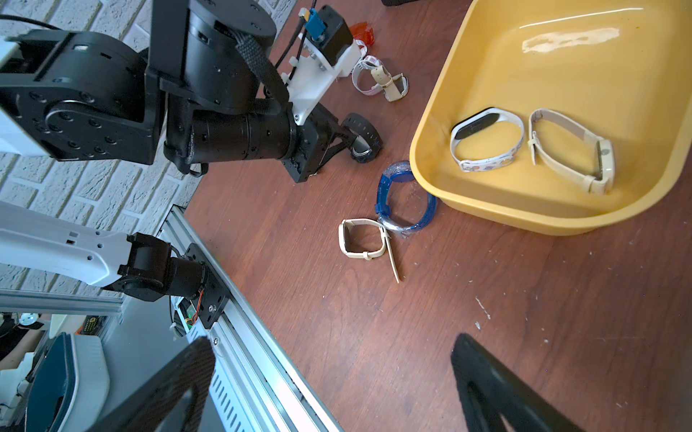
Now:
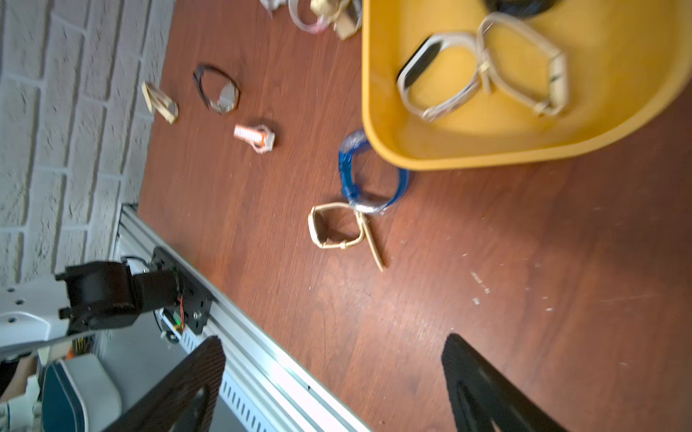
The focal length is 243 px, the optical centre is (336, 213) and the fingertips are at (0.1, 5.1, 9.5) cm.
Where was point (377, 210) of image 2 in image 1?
[400, 230]
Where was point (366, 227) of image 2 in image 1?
[388, 242]
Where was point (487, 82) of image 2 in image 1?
[533, 155]
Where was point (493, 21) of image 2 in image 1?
[543, 114]
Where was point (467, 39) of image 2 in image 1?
[520, 120]
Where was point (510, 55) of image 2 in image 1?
[557, 139]
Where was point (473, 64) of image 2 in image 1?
[517, 140]
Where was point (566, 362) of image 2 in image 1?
[561, 396]
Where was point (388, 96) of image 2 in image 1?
[439, 140]
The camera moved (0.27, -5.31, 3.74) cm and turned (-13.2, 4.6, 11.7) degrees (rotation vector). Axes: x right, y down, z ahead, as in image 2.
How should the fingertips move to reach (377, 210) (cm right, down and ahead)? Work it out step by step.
Match in image 1: (400, 230)
Lens distortion: small
With the camera's turn undone = (400, 230) rotated by (13.2, -4.6, -11.7) degrees = (377, 163)
Disparity in y = 163 - 210 = -47 px
Pixels from centre = 163 - 213 = -50 px
Depth = (focal length * move down - pixels from centre * move ahead) / disparity = (243 * (-5.31) - (-50) * 3.74) / (-47) = (-1290.33 - (-187)) / (-47) = -1103.33 / (-47) = 23.5 cm
Right of the camera = (x - centre x) * depth / focal length = (377 - 336) * 23.5 / 243 = 4.0 cm
Down from the camera = (y - centre y) * depth / focal length = (210 - 213) * 23.5 / 243 = -0.3 cm
From the fingertips = (right, down, depth) - fingertips = (4.0, -0.3, 23.5) - (0.1, 5.1, 9.5) = (3.9, -5.4, 14.0) cm
Between the fingers? no
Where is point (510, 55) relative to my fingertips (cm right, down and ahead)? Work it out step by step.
Match in image 1: (557, 139)
Lens distortion: small, but non-square pixels can throw off triangulation
Depth ~ 19.4 cm
Right of the camera ~ 14.0 cm
Down from the camera ~ -11.8 cm
From the fingertips = (right, down, depth) - fingertips = (14.0, -11.8, 19.4) - (0.1, 5.1, 9.5) = (13.9, -16.9, 9.9) cm
Between the fingers? no
